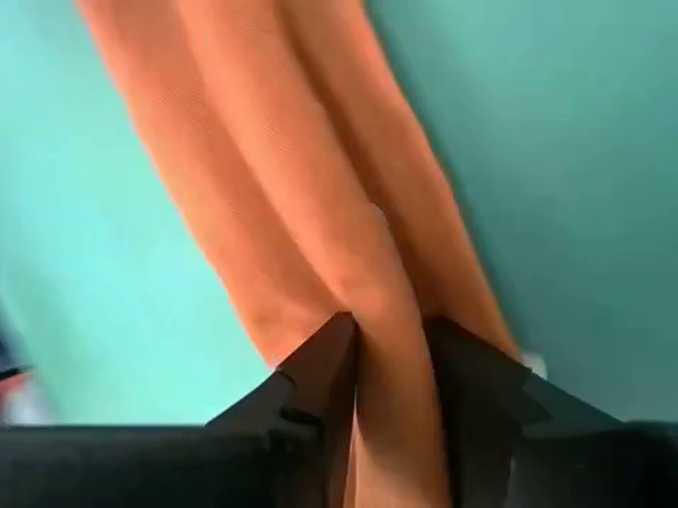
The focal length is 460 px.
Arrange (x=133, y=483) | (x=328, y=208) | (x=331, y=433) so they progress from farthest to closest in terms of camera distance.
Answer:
(x=328, y=208) → (x=331, y=433) → (x=133, y=483)

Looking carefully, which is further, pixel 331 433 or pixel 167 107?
pixel 167 107

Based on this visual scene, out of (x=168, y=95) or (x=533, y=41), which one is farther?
(x=168, y=95)

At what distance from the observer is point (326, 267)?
0.344 feet

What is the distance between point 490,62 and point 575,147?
23 millimetres

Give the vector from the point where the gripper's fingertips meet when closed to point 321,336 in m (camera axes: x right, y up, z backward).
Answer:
(-0.015, 0.003, 0.019)

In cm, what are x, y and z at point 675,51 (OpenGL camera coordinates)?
(5.3, 3.2, -7.1)

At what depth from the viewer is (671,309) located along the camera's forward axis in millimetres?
84

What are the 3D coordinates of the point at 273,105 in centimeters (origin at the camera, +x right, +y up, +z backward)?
(-1.5, 3.4, -10.4)

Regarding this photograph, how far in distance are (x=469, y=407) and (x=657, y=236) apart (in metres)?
0.046

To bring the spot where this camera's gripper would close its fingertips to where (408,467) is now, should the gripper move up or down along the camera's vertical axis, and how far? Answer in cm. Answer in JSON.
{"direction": "down", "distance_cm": 2.6}

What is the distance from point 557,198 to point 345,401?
58mm

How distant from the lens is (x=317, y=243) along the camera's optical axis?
0.105 meters

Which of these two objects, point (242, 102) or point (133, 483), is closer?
point (133, 483)

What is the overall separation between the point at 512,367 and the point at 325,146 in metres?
0.060

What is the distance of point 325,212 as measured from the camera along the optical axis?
0.101 m

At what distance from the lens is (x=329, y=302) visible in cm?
11.3

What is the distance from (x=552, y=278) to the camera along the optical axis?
96 millimetres

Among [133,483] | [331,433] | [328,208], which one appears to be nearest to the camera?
[133,483]

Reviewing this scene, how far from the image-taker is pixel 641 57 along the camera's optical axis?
0.074 metres

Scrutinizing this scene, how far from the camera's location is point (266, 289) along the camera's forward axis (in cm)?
12.4

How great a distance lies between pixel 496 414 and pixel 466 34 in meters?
0.071

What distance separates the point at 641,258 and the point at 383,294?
4.9 cm

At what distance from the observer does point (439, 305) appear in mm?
105

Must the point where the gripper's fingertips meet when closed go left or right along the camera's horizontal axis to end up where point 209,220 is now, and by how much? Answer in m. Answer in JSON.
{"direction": "left", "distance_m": 0.048}

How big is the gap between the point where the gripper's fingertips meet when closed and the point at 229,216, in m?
0.053

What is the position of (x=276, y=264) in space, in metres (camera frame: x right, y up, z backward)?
(-0.016, -0.003, -0.120)
